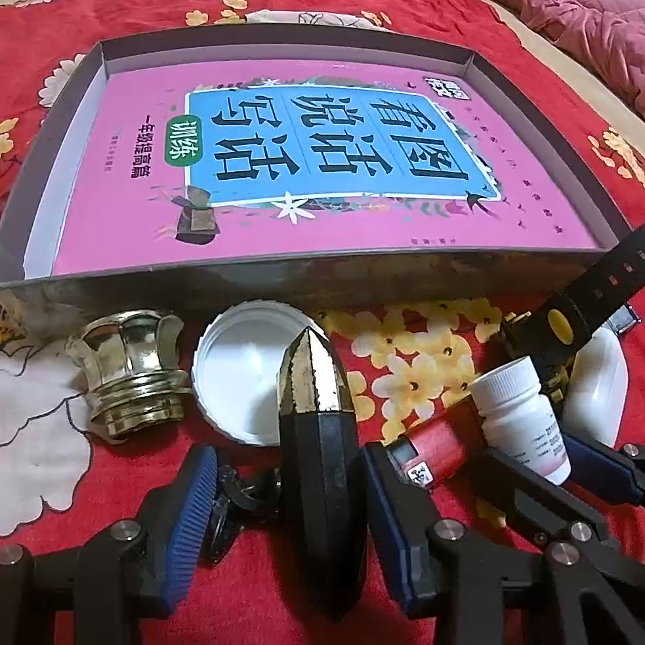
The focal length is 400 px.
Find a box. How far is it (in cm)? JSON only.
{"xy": [200, 172], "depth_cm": 17.7}
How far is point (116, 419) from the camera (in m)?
0.113
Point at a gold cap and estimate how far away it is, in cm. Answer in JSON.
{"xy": [313, 382], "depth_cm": 11.8}
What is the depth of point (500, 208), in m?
0.188
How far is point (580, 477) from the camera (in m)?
0.123
